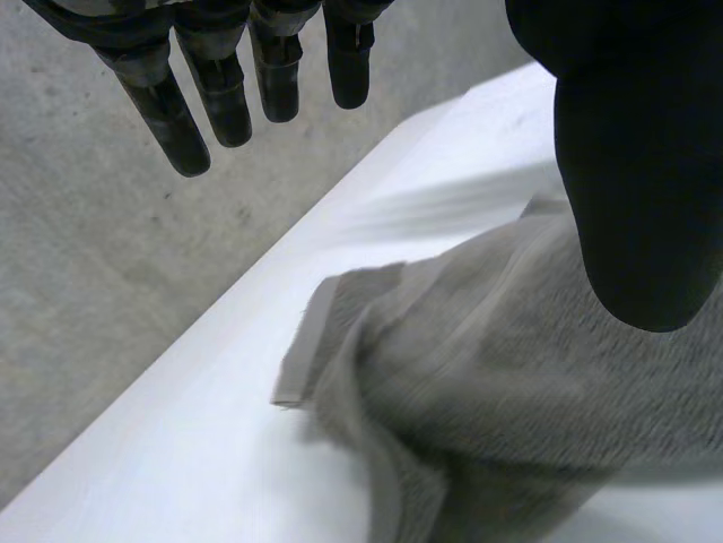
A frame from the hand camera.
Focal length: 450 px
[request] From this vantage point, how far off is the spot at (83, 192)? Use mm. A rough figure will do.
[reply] Its depth is about 591 mm.
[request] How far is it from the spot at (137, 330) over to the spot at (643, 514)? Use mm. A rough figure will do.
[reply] Close to 632 mm.
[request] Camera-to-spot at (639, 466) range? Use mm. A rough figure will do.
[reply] It's roughly 184 mm from the lens.
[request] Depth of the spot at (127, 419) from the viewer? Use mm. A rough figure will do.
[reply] About 526 mm.
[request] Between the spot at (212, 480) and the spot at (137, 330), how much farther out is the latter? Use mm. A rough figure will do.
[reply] That's about 298 mm.
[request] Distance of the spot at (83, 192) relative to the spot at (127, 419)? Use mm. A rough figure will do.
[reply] I'd say 305 mm.
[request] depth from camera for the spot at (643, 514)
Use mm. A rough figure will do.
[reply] 172 mm, roughly.
